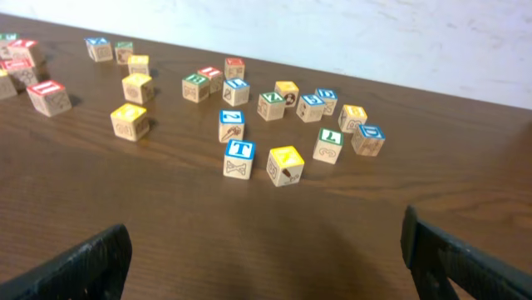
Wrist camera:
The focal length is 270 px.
(1) Right or left: which way to slide the gripper toward the yellow cube near [285, 165]? Tell me briefly.
Solution: Right, as far as I can tell.
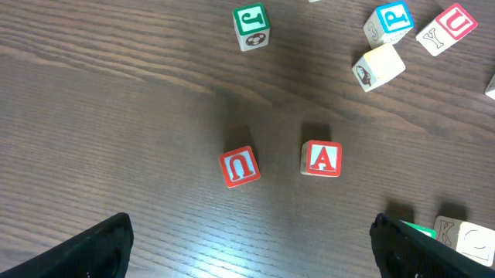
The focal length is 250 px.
(2) Right or left: which way to slide the gripper toward the block near [321, 159]? Tell me briefly.
Solution: Right, as far as I can tell.
